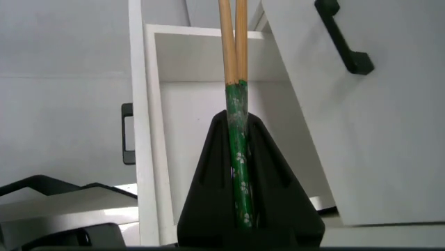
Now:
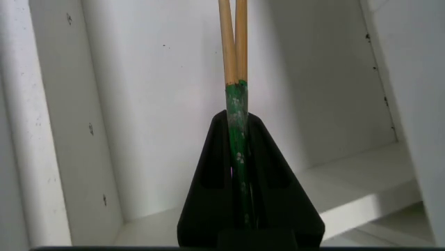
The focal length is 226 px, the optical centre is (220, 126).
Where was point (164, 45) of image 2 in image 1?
[199, 120]
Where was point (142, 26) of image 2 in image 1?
[188, 108]
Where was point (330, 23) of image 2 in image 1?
[300, 111]
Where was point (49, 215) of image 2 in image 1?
[164, 186]
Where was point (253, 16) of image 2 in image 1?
[252, 106]
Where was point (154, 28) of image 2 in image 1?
[194, 110]
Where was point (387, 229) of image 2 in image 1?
[326, 219]
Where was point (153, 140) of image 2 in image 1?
[189, 175]
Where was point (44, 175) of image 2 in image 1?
[163, 168]
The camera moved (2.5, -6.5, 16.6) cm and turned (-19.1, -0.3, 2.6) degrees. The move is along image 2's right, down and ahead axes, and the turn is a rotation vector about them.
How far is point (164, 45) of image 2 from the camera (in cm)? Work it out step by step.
Same point in image 1: (199, 120)
Lens distortion: small
With the camera's turn undone = (199, 120) rotated by (19.1, 0.3, -2.6) degrees = (197, 42)
Shift in x = 197 - 164 = 33 px
Pixels from centre = 197 - 220 = -23 px
Depth = (focal length × move right - pixels from centre × move ahead) / shift = (226 × 2.5 - (-23) × 16.6) / 33 = (565 - (-381.8)) / 33 = 946.8 / 33 = 28.7 cm
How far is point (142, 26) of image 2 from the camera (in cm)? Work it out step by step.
Same point in image 1: (188, 108)
Lens distortion: small
With the camera's turn undone = (188, 108) rotated by (19.1, 0.3, -2.6) degrees = (184, 29)
Shift in x = 184 - 142 = 42 px
Pixels from centre = 184 - 220 = -36 px
Depth = (focal length × move right - pixels from centre × move ahead) / shift = (226 × 2.5 - (-36) × 16.6) / 42 = (565 - (-597.6)) / 42 = 1162.6 / 42 = 27.7 cm
